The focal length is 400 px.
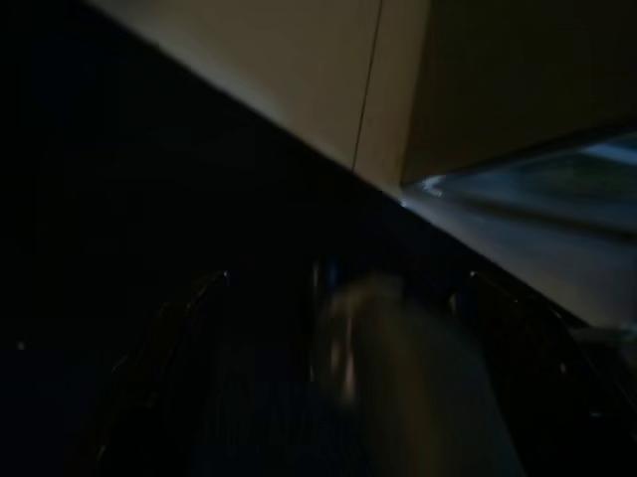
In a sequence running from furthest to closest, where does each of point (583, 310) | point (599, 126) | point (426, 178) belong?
point (583, 310)
point (426, 178)
point (599, 126)

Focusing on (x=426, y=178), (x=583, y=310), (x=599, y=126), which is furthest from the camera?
(x=583, y=310)

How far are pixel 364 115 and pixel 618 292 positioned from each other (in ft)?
2.038

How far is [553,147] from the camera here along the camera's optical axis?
0.290 meters

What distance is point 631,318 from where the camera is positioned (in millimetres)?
781

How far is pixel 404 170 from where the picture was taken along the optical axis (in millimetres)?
619

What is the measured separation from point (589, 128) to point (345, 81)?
0.442 metres

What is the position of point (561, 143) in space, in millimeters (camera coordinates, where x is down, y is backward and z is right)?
(-69, -282, 174)

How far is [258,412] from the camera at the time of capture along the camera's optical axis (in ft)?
1.939

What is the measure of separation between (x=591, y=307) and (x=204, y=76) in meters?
0.824

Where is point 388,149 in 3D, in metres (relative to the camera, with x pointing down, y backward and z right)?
(-0.146, -0.644, 0.111)

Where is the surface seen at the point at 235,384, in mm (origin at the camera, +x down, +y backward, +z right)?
(216, -584, -126)

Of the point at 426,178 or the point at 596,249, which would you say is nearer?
the point at 426,178

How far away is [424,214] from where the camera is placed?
0.663 metres

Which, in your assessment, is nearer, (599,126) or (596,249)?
(599,126)

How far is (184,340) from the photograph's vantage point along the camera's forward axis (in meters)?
0.077

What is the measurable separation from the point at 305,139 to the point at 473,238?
0.333 m

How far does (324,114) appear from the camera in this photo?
2.072ft

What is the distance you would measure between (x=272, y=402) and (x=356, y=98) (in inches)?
19.46

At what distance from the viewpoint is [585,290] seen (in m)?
0.764

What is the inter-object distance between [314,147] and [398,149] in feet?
0.454

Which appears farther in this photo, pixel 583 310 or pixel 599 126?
pixel 583 310

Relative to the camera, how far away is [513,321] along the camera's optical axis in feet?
0.283
